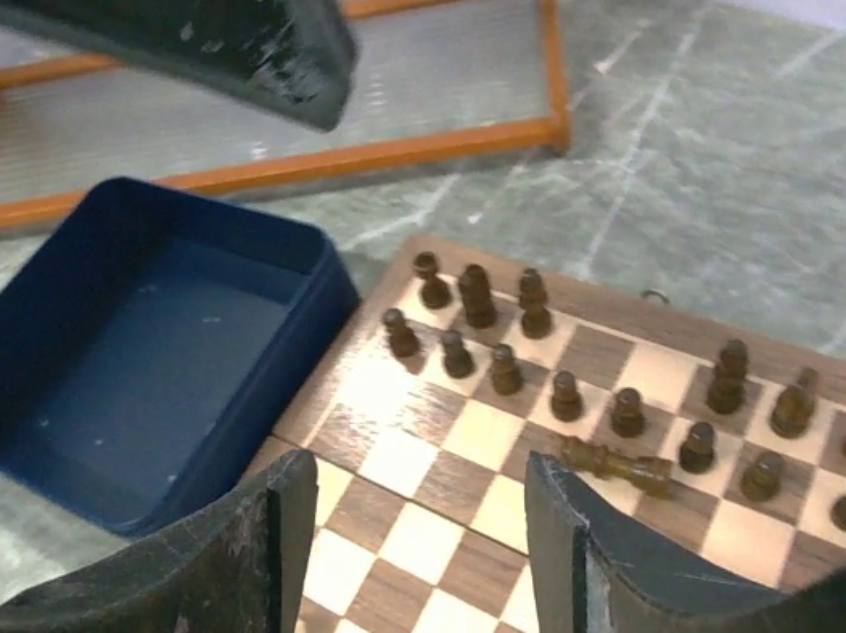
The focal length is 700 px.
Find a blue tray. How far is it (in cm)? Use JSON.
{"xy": [114, 384], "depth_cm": 42.3}
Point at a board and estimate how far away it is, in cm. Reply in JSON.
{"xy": [417, 437], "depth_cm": 33.7}
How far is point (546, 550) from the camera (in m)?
0.109
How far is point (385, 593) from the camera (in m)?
0.302
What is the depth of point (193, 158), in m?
0.517
